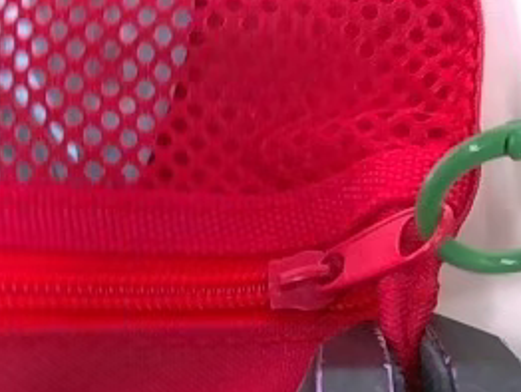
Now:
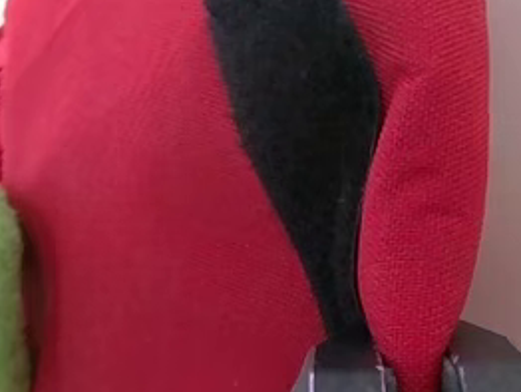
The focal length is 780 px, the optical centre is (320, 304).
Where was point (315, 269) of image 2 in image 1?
moved
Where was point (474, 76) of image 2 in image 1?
moved
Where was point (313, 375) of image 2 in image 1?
on the gripper
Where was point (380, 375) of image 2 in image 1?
on the gripper
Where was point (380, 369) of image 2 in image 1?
on the gripper
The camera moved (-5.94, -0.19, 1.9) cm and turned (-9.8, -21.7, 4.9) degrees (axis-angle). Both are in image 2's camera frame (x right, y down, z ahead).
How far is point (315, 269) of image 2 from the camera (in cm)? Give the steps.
Same point in image 1: it moved, so can't triangulate
Estimated depth ~ 9.4 cm
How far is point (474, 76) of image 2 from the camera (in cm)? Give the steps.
Same point in image 1: it moved, so can't triangulate
Estimated depth ~ 8.9 cm
